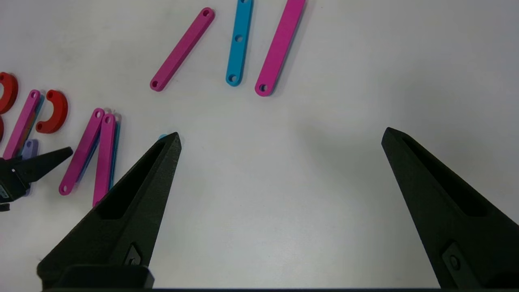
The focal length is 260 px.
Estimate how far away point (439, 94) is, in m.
0.255
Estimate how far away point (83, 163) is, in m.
0.359
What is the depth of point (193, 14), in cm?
35.2
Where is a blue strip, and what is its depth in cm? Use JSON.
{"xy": [235, 80], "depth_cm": 31.3}
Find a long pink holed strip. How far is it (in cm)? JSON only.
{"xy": [82, 153], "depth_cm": 36.1}
